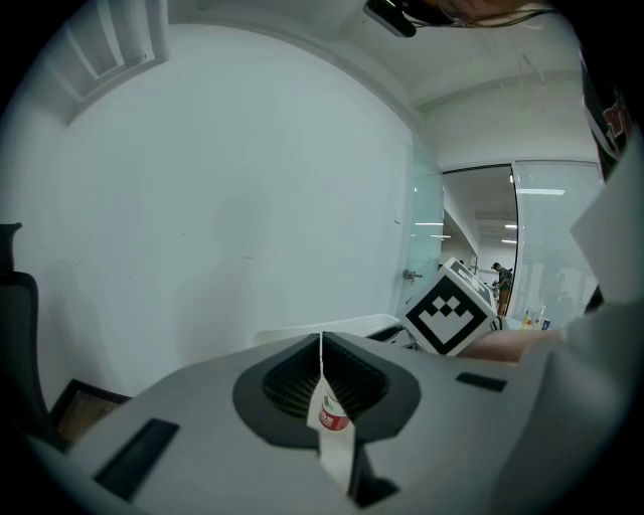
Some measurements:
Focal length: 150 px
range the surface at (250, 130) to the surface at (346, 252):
79.9 centimeters
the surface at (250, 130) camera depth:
51.9 centimeters
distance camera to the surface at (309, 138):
66.4 centimeters
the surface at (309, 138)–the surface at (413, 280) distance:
121.7 centimeters
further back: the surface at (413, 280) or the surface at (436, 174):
the surface at (436, 174)
